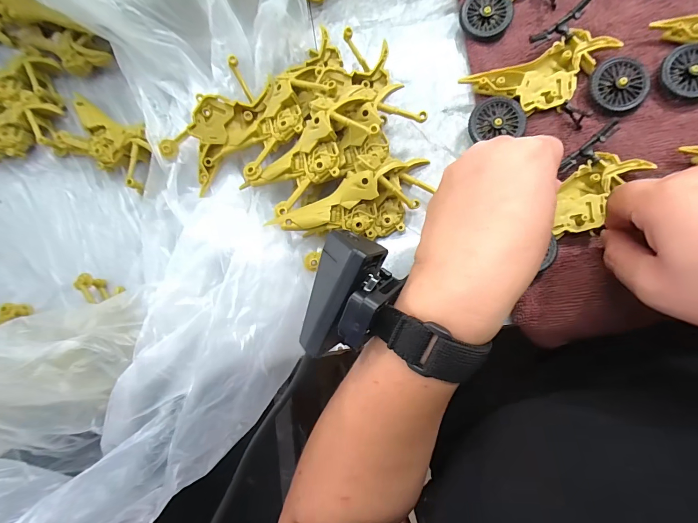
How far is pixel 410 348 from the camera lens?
171 millimetres

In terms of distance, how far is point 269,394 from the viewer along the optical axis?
0.821ft

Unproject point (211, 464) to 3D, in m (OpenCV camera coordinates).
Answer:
(-0.095, 0.142, 0.240)

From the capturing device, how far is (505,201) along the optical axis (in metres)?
0.163

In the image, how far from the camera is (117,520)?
230 millimetres

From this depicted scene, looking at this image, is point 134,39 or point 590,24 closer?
point 590,24

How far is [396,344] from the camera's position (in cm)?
17.6

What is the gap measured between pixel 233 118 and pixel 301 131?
0.063 metres

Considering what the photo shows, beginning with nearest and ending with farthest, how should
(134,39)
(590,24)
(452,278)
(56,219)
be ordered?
(452,278)
(590,24)
(134,39)
(56,219)

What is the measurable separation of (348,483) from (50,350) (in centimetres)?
19.9

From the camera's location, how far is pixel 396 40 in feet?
0.931

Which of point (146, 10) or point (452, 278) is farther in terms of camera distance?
point (146, 10)

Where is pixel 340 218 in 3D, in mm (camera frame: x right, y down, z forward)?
(-5, -30, 246)

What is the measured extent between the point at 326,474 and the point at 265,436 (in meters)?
0.046

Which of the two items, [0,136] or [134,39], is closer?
[134,39]

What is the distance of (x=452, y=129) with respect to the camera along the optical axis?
264mm

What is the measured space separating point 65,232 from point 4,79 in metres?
0.148

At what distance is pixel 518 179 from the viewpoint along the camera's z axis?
0.164 meters

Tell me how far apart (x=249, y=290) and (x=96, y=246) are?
0.169 meters

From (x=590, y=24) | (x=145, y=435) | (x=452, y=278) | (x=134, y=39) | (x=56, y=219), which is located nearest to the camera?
(x=452, y=278)

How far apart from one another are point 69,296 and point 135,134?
5.81 inches

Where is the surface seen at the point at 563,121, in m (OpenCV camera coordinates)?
(0.153, -0.099, 0.243)

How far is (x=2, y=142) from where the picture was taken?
1.005ft
